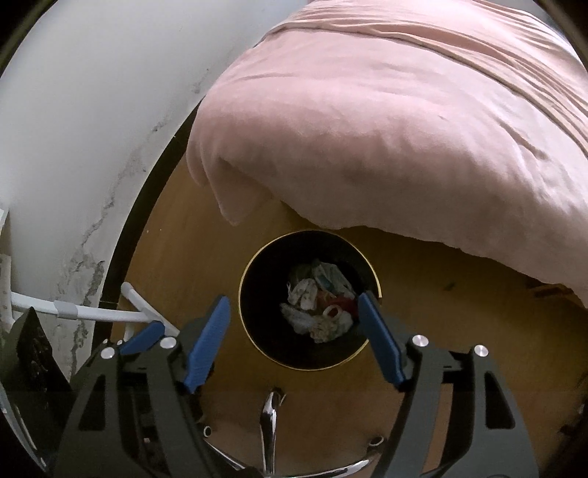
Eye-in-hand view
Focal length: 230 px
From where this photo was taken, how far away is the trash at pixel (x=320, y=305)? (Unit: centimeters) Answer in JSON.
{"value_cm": 50.8}

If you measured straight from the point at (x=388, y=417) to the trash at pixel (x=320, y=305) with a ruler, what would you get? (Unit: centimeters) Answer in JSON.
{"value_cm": 40.6}

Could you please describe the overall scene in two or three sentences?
A round black bin with crumpled waste inside stands on a brown floor, between the gripper's two blue-tipped fingers. Above it, a bed or similar piece of furniture is draped in pink fabric. To the left there is a pale wall with marks and peeling patches near the floor, along with some white bars.

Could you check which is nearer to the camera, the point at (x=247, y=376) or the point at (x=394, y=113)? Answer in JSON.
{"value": "point at (x=394, y=113)"}

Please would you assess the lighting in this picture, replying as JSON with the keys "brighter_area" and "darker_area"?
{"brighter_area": "the pink fabric and pale wall toward the top", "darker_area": "the brown floor under and below the fabric"}

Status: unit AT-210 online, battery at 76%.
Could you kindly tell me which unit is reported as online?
The unit reported as online is AT-210.

